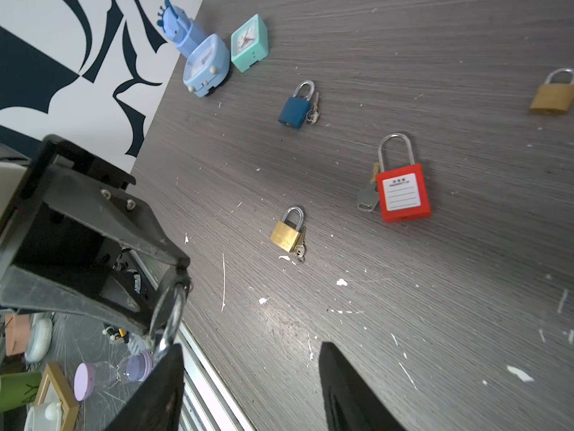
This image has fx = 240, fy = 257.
Input: If you packed items into a bag while scanning the picture left to right, would the brass padlock at <286, 231> go in after the shackle at <170, 316>?
Output: yes
Input: Would the shackle at <170, 316> have to move leftward in the image to sit directly above or below the red padlock at <403, 193>?
Output: no
Input: From the camera's view, if a tape measure were pulled out from the gripper to reach the blue padlock at <295, 109>, which way would it extend, left or right?
Output: right
Input: In a depth image where larger numbers mean farther from the camera, which would have the smaller value, the shackle at <170, 316> or the brass padlock at <286, 231>?
Output: the shackle
Input: From the camera's viewpoint, should the red padlock at <403, 193> be moved left or right to close the sideways gap to the blue padlock at <295, 109>?
Output: left
